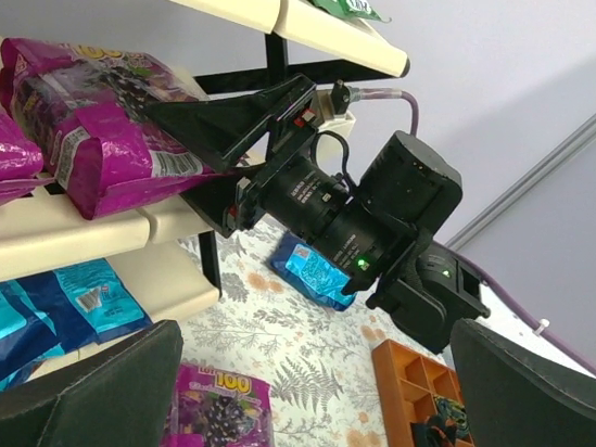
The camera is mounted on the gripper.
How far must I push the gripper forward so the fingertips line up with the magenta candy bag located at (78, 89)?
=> about 0.238 metres
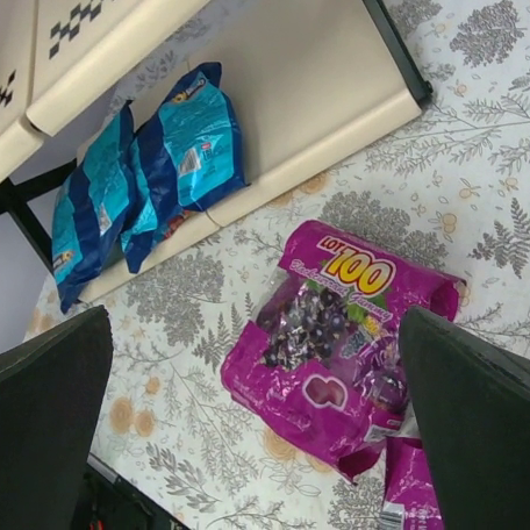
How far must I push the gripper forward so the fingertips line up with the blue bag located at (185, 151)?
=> about 0.321 metres
